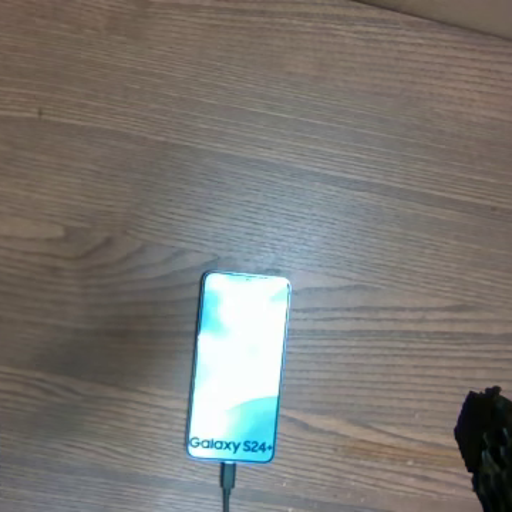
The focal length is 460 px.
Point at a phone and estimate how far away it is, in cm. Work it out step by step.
Pixel: (243, 305)
Opposite edges: (229, 461), (247, 274)
Span in pixels = sqrt((247 - 229)^2 + (461 - 274)^2) = 188 px
Real span: about 15.8 cm
Distance = focal length * real span / span in pixels = 460 * 15.8 / 188 = 38.7 cm
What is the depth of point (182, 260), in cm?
39.8
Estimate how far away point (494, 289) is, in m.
0.424
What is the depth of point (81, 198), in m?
0.392
